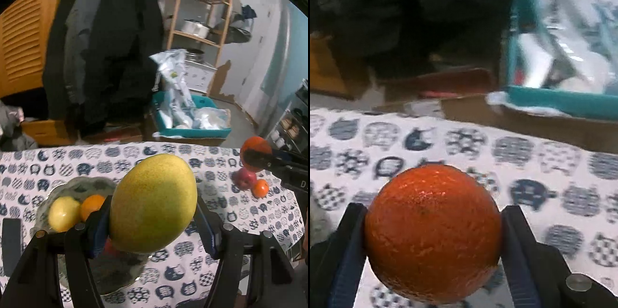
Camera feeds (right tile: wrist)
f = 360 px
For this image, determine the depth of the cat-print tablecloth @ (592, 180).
Around 336 mm
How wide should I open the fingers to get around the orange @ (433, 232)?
Around 42 mm
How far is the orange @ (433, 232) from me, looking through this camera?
Around 97 mm
